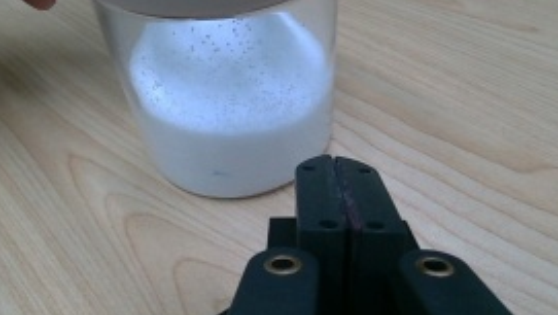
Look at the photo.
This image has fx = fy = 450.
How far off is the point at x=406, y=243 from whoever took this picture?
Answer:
7.7 cm
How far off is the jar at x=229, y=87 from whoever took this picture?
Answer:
12.9 cm
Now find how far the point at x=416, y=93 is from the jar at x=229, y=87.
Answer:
11.3 cm
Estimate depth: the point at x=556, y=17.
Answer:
25.2 cm
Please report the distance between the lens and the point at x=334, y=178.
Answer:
9.8 cm
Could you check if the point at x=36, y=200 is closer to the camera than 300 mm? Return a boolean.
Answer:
true
